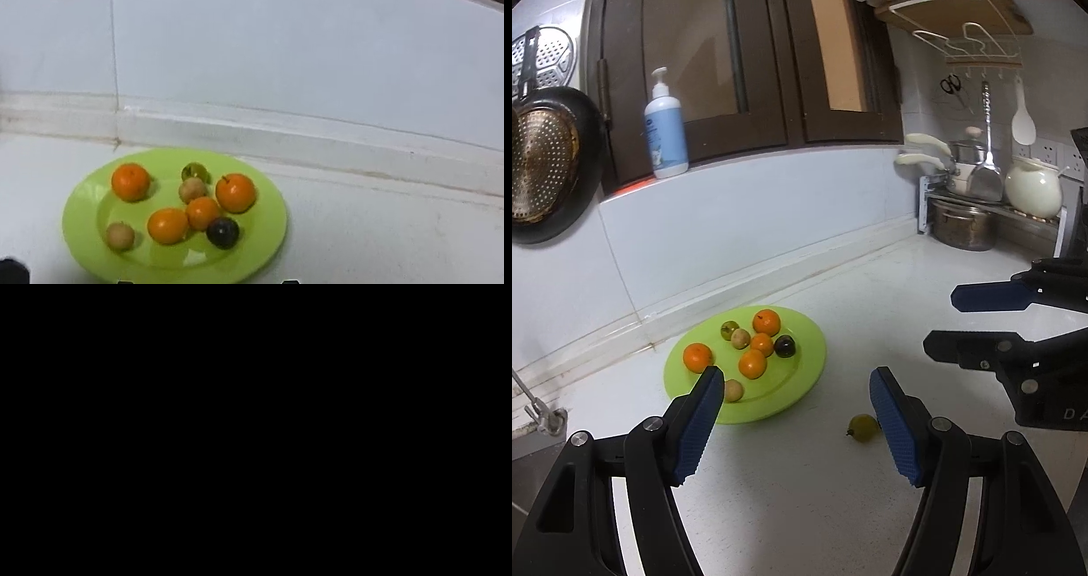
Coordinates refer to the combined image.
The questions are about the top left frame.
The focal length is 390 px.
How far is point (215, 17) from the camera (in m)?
0.41
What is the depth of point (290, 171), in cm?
47.2
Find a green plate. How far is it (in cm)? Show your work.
Location: (265, 244)
Endpoints: (61, 223), (288, 223)
Size in the image = 288 - 61 = 227 px
True size ≈ 21.6 cm
Distance from the camera = focal length * true size / size in the image = 390 * 21.6 / 227 = 37.1 cm
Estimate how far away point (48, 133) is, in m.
0.53
